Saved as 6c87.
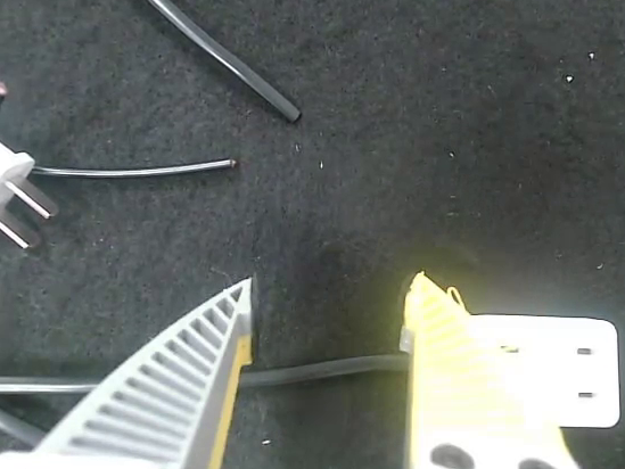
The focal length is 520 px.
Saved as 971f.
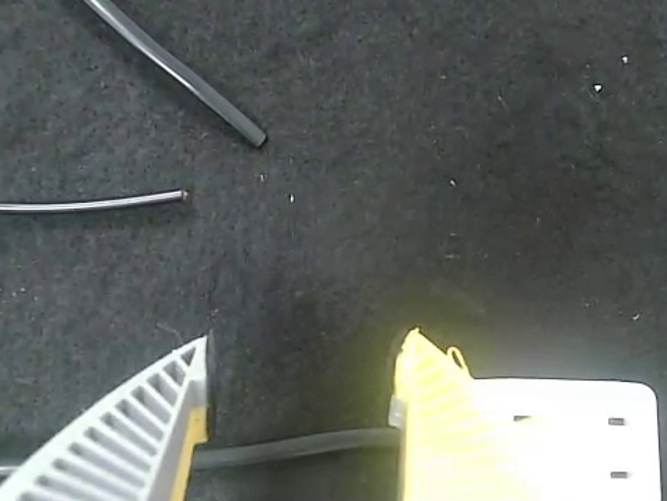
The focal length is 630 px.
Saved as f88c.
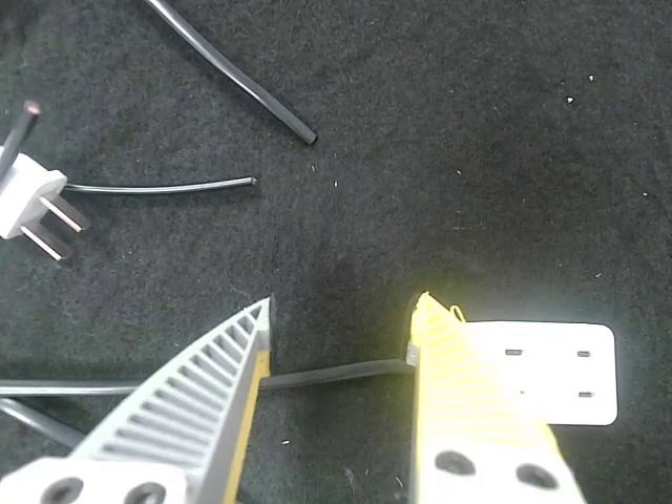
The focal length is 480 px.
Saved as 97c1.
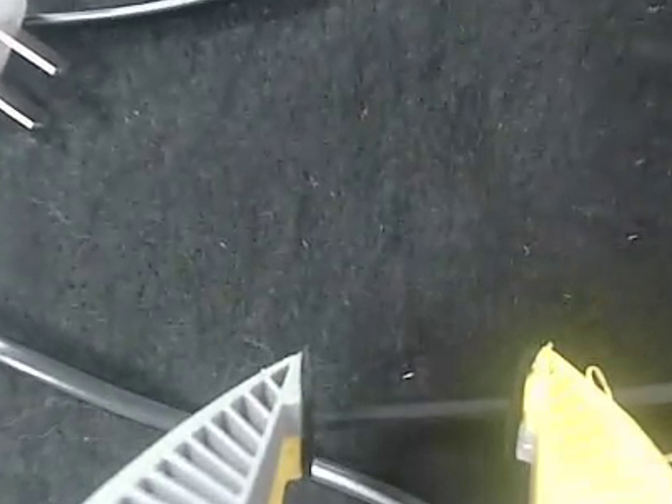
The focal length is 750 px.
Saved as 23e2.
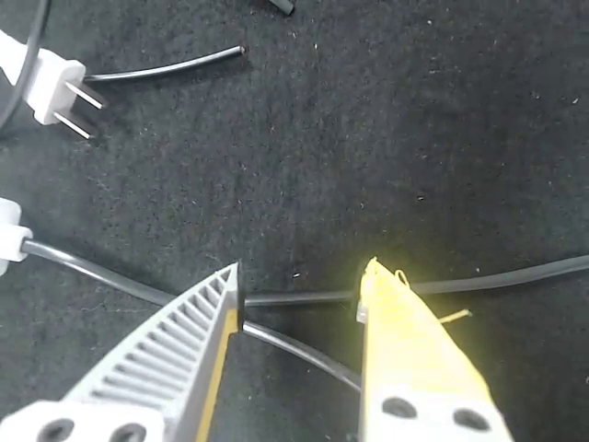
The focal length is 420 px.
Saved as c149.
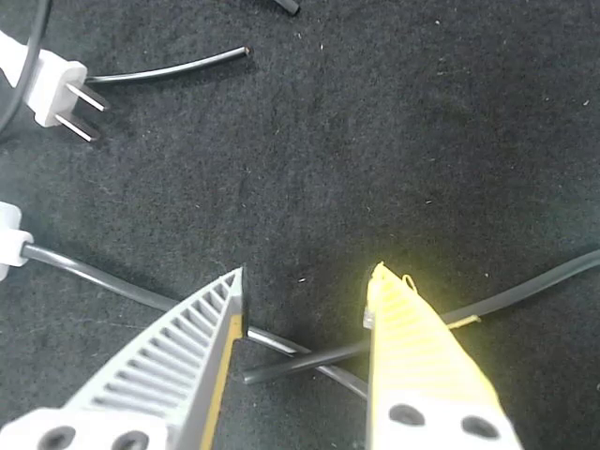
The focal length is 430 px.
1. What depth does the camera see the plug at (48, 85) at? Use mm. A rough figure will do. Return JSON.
{"estimate_mm": 141}
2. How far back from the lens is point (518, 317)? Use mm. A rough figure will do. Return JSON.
{"estimate_mm": 148}
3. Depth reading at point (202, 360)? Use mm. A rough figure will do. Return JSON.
{"estimate_mm": 86}
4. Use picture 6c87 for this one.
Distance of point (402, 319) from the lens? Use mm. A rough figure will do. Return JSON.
{"estimate_mm": 163}
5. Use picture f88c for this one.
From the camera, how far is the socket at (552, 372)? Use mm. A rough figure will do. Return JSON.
{"estimate_mm": 145}
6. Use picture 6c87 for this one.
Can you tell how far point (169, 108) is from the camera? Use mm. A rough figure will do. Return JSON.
{"estimate_mm": 165}
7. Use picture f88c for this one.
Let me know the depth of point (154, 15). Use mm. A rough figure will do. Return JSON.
{"estimate_mm": 169}
